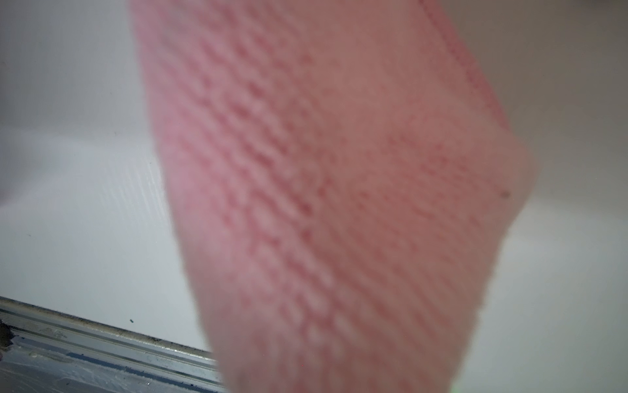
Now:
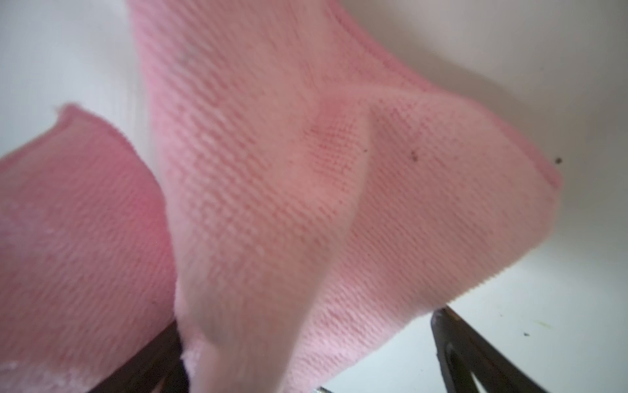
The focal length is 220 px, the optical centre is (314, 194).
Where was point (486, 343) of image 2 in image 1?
moved
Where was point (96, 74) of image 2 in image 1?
out of view
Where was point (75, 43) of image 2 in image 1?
out of view
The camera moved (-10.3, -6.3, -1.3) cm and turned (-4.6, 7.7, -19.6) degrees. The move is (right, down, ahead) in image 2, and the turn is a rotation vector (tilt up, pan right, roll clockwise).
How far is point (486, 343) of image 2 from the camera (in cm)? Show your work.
Same point in image 1: it moved, so can't triangulate
Depth by eye ≈ 7.2 cm
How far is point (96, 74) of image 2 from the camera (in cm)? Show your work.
Same point in image 1: out of view, so can't triangulate
Depth by eye ≈ 10.8 cm
